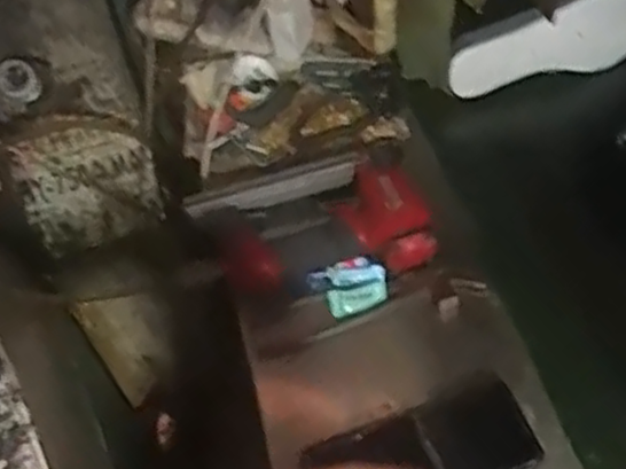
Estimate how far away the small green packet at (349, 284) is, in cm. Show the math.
Opposite edges: (313, 292), (382, 265)
Physical size ≈ 6.3 cm
Apparent size = √((382 − 313)² + (292 − 265)²) = 74 px
Focal length ≈ 810 px
Distance = focal length × physical size / apparent size = 810 × 6.3 / 74 = 69.0 cm
